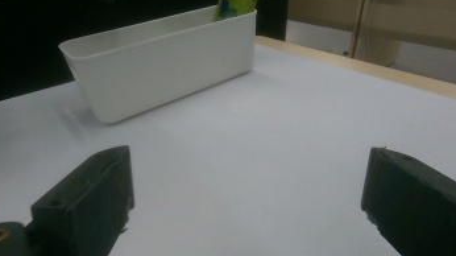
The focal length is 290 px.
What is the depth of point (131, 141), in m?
0.341
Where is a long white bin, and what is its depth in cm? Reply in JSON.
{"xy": [140, 65], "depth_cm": 35.4}
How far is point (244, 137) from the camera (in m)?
0.332
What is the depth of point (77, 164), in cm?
31.3
